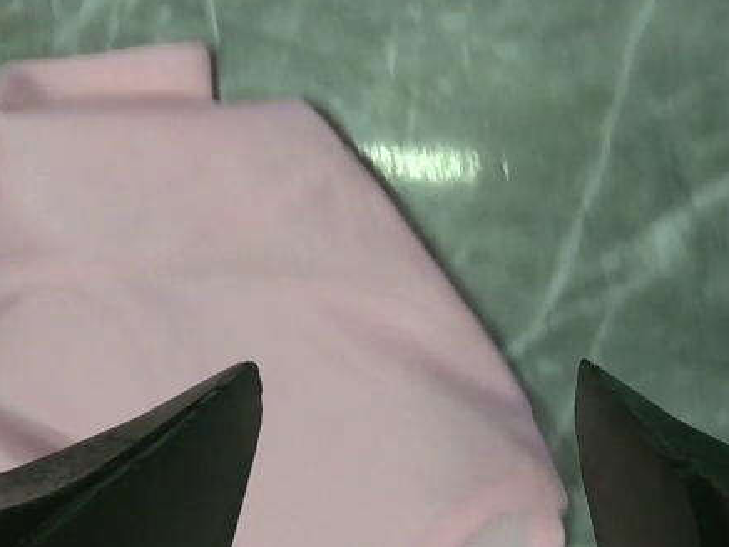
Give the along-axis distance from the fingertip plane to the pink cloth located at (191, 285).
It's 8.0 centimeters.
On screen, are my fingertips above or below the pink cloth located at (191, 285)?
The fingertips appear below the pink cloth located at (191, 285) in the photo.
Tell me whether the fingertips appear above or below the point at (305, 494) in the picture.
The fingertips appear above the point at (305, 494) in the picture.
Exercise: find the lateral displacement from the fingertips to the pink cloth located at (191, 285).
Probably 8.9 centimeters to the left.
